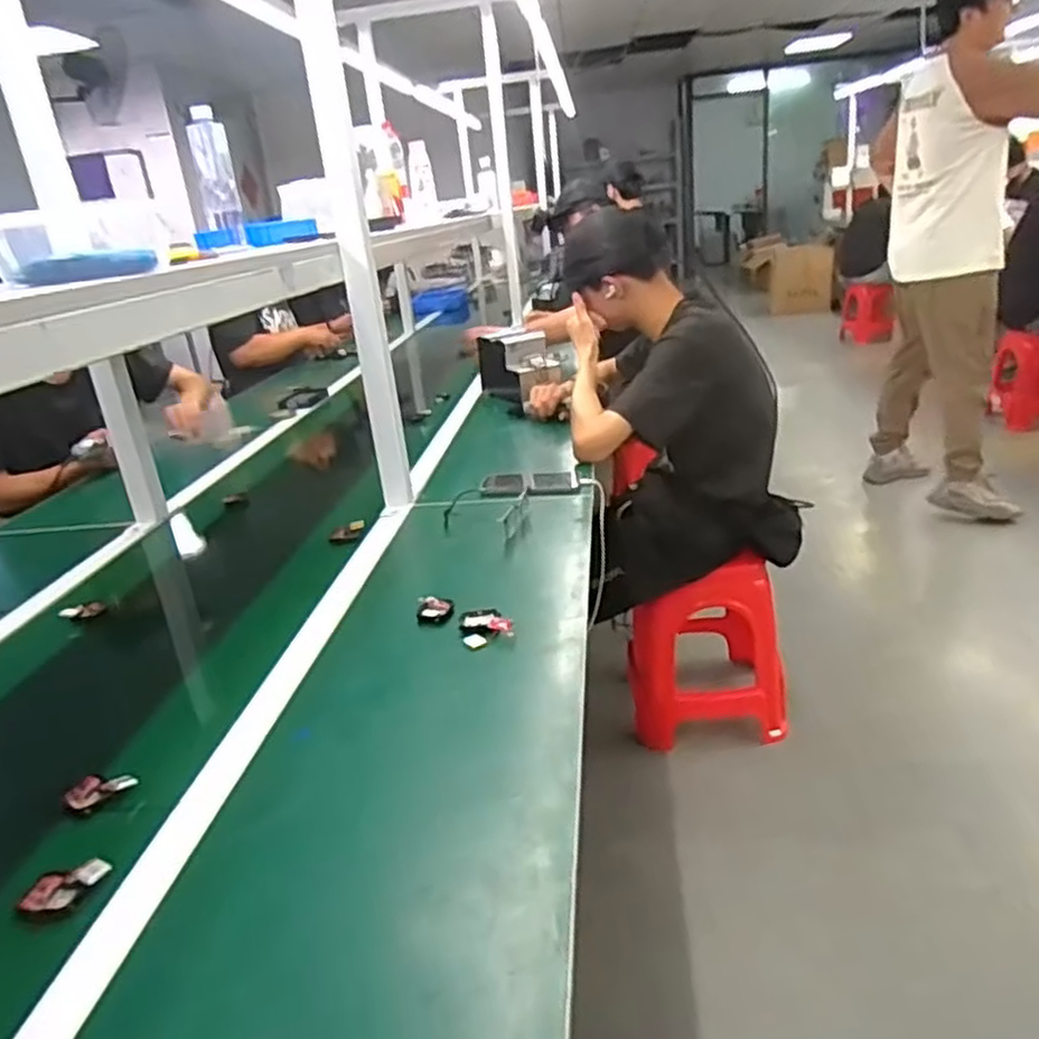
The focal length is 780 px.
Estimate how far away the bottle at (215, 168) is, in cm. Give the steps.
Opposite edges: (205, 104), (222, 248)
Real size ≈ 24.0 cm
Apparent size = √((222 − 205)² + (248 − 104)²) = 145 px
Depth = focal length × real size / apparent size = 780 × 24.0 / 145 = 129.1 cm
